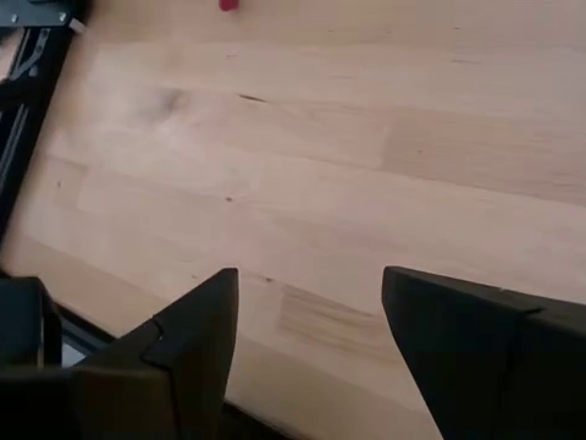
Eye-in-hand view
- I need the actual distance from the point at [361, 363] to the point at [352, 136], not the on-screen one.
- ~6.2 inches.
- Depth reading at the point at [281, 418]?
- ~10.8 inches.
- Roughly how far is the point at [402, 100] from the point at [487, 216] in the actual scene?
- ~3.9 inches.
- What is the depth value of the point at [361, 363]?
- ~10.2 inches.
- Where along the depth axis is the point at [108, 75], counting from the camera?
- ~16.7 inches.
